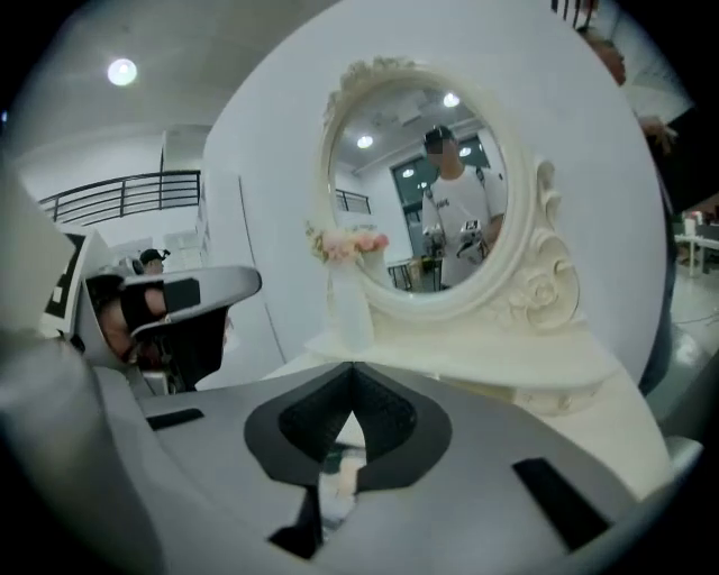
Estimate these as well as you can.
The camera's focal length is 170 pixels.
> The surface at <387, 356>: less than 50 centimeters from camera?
Yes
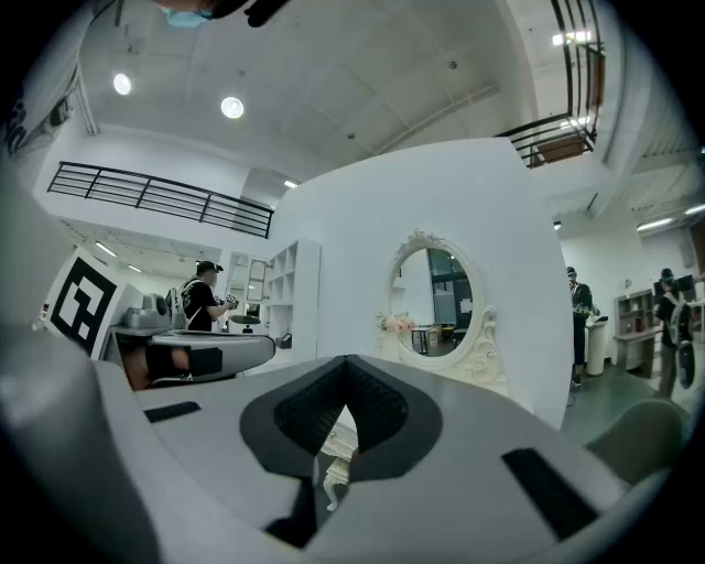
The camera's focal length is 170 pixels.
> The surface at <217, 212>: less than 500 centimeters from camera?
Yes
